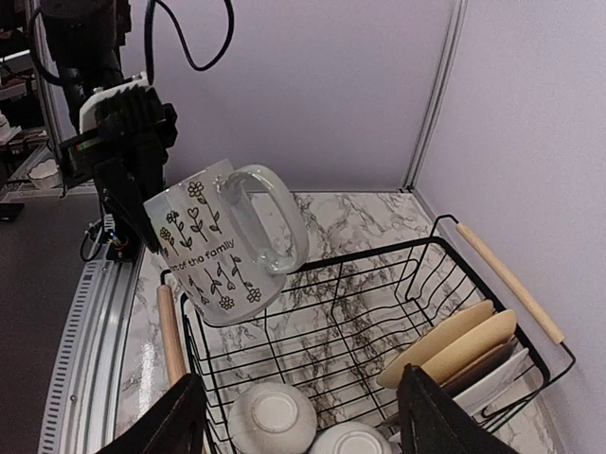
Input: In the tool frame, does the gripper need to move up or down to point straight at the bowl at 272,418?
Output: down
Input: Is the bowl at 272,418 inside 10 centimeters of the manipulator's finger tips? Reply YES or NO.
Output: NO
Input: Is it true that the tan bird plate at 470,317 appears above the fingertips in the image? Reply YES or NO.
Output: YES
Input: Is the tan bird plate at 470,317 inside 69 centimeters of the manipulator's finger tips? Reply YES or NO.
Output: YES
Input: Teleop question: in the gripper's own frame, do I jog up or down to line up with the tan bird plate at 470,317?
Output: down
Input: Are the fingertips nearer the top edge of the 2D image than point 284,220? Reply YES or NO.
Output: NO
